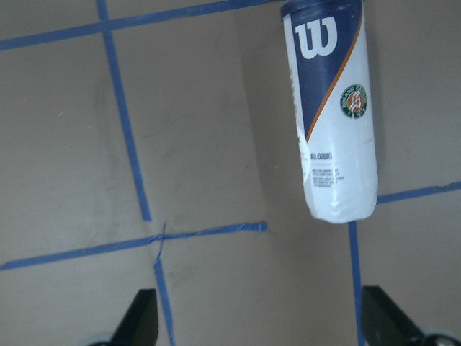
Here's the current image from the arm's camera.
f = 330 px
Query: Tell me whether the can near x=325, y=39 sits left of the fingers. Return a boolean.
Result: false
Query: How far must the end effector move forward until its tips are level with the can near x=325, y=39, in inches? Leave out the unit.
Result: 6.1
Query: Give the vertical distance between the gripper's pointing direction and the can near x=325, y=39 in the hand-mounted camera view. I need it in inches. Leave out the unit. Use signs: + is down.
Result: -6.4
